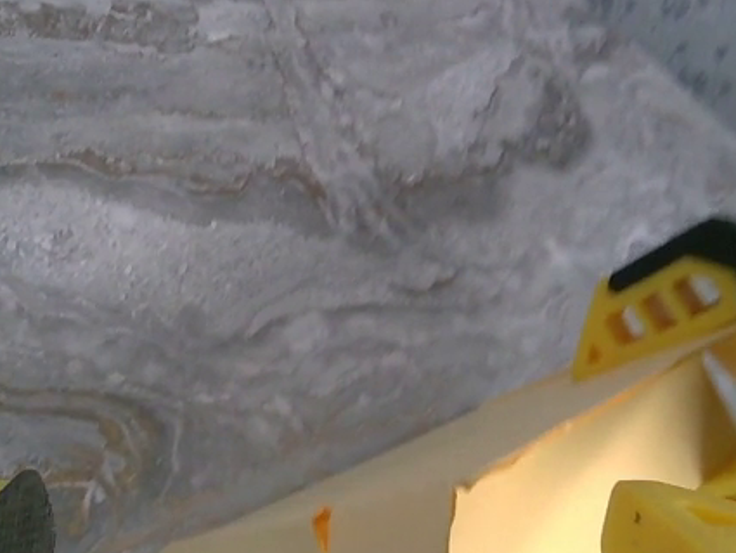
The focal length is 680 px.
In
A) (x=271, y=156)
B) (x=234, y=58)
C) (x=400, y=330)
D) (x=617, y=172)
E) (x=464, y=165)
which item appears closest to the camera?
(x=400, y=330)

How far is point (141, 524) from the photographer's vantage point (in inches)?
8.79

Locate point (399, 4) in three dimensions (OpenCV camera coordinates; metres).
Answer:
(0.021, -0.191, 0.476)

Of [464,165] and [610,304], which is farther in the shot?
[464,165]

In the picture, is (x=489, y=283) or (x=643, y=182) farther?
(x=643, y=182)

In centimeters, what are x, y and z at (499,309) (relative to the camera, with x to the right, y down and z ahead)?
(6.6, 1.6, 35.0)

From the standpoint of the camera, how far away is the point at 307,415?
0.272 metres

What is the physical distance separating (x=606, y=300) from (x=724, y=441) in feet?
0.175

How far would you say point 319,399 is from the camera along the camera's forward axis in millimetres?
278

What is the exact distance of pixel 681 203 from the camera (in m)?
0.481

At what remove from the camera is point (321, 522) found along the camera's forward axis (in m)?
0.135

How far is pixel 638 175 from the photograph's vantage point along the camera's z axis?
1.563ft

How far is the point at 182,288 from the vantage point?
27.9cm

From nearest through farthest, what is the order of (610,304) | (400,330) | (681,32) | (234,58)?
(610,304), (400,330), (234,58), (681,32)

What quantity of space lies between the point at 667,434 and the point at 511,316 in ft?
0.540

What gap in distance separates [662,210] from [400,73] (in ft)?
0.644

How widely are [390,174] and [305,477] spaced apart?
178mm

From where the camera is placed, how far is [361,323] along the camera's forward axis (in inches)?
12.16

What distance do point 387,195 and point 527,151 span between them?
123 mm

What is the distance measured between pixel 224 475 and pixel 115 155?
0.504ft

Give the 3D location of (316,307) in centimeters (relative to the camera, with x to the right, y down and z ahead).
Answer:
(-2.4, 1.4, 30.3)

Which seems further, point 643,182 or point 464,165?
point 643,182

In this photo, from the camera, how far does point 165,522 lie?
0.744 feet
